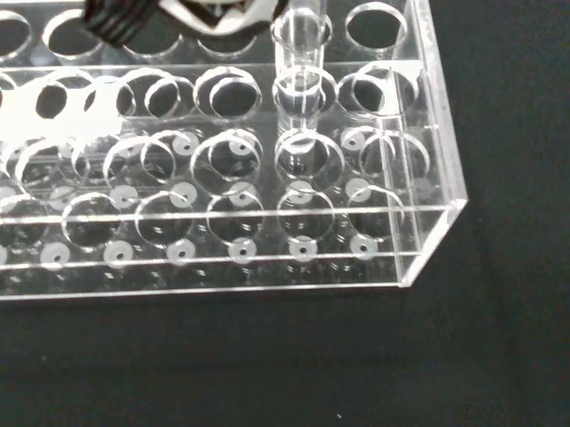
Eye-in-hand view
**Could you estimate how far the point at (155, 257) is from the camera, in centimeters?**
21.4

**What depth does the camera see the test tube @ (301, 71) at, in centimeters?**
18.1

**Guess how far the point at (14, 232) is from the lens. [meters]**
0.213

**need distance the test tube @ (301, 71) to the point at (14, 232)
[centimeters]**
12.7

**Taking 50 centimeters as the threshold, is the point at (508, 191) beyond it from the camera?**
No

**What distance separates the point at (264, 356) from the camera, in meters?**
0.202

